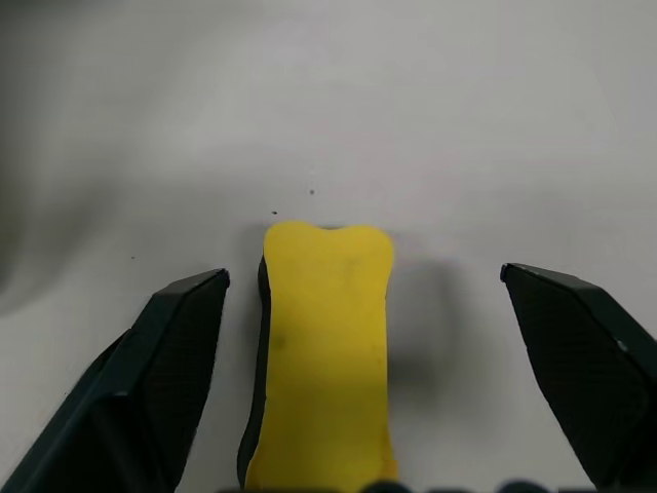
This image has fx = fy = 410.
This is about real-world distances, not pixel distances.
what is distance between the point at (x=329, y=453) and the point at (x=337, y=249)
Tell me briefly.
Close to 5.1 cm.
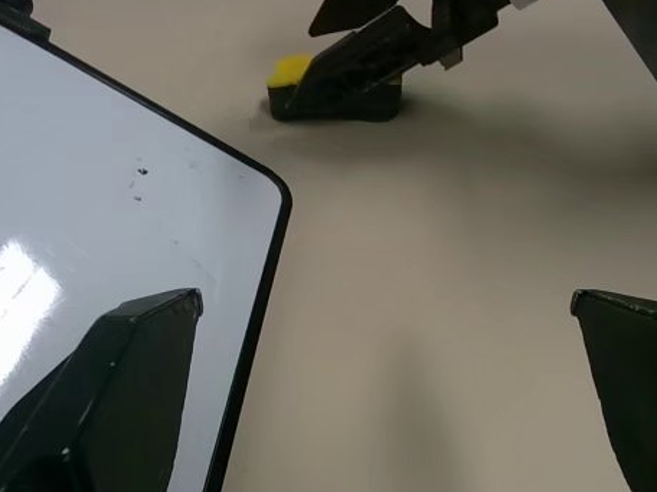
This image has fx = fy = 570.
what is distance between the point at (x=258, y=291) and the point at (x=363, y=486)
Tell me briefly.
Close to 6.6 cm.
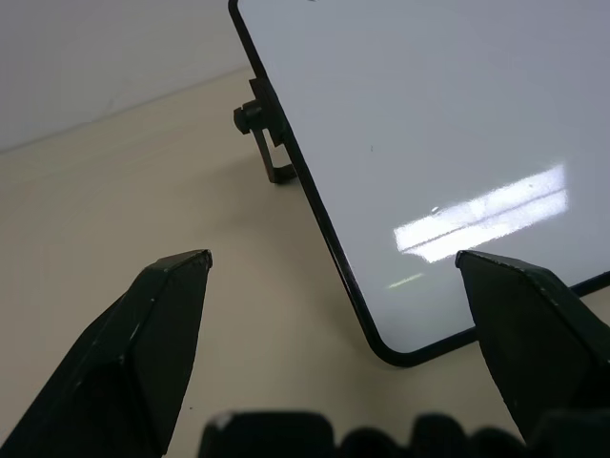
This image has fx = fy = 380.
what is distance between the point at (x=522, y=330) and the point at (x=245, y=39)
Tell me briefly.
Close to 17.1 cm.
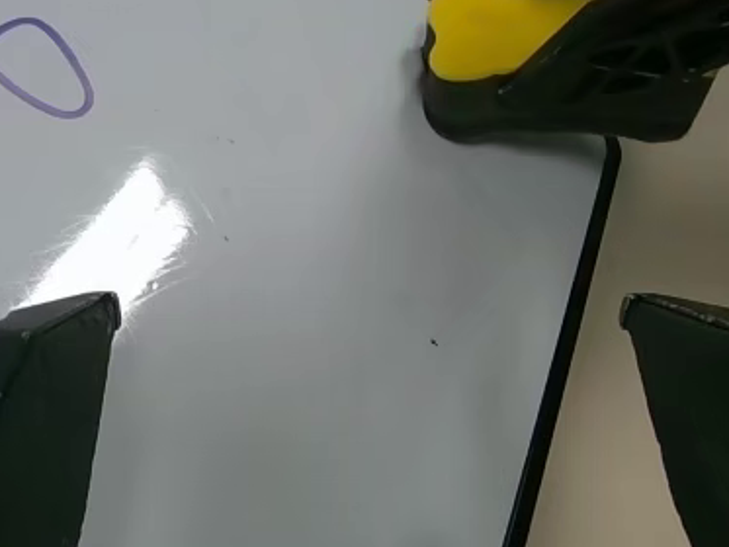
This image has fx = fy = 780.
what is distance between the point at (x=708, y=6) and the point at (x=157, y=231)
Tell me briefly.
Close to 12.1 cm.
